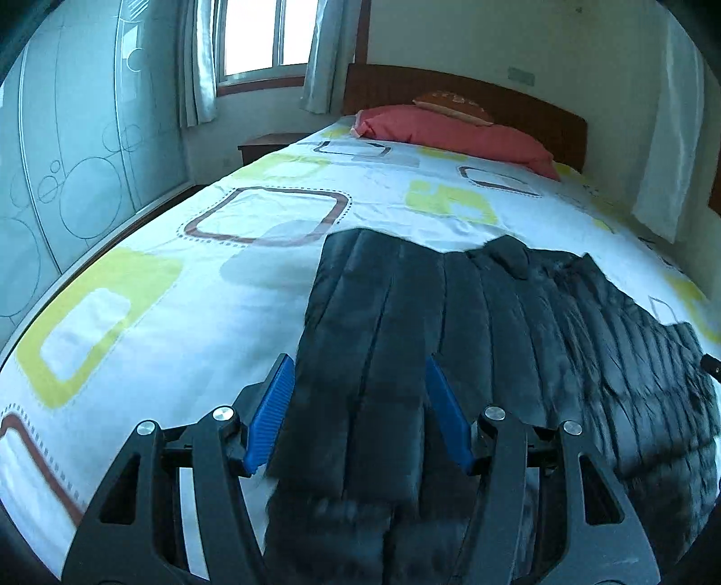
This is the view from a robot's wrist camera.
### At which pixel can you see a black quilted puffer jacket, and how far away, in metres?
(473, 315), 0.199 m

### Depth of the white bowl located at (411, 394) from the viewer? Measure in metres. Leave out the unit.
not in the image

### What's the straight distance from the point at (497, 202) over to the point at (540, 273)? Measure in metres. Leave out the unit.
0.326

